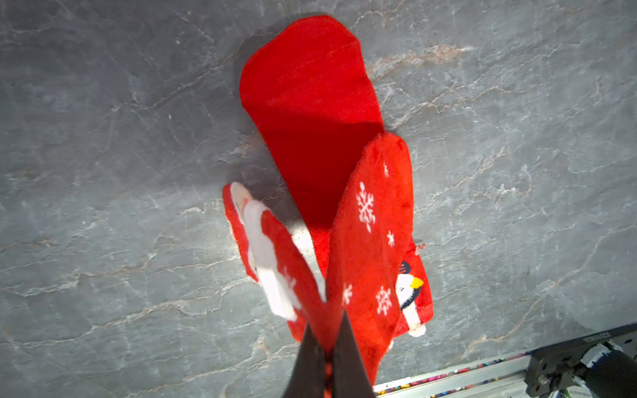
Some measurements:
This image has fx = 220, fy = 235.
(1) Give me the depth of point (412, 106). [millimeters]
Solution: 163 millimeters
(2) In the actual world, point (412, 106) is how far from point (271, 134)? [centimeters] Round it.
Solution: 10 centimeters
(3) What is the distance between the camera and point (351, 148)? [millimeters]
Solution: 156 millimeters
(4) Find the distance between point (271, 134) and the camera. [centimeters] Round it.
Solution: 15 centimeters
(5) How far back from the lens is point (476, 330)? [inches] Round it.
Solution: 10 inches
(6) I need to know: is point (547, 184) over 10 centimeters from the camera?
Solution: yes
